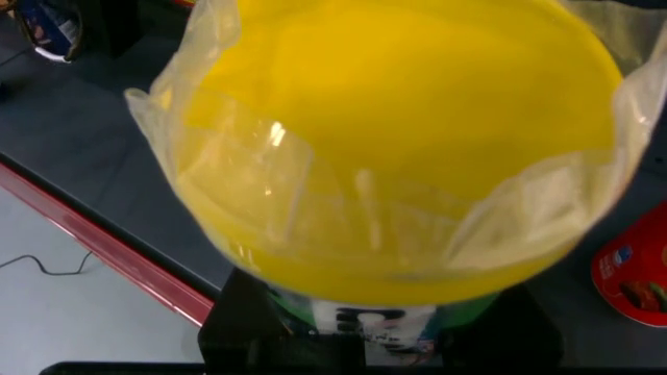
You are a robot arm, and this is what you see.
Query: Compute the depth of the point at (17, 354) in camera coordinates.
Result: 1.167 m.
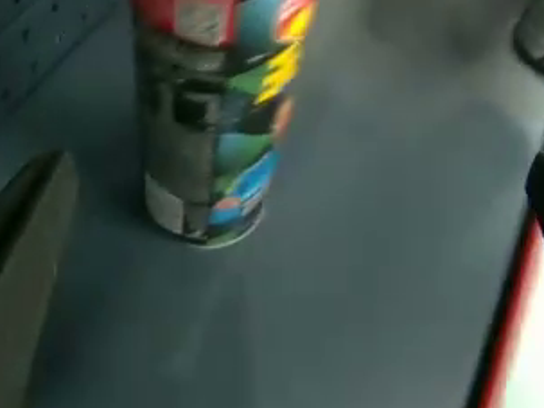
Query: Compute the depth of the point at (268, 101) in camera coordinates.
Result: 0.219 m.
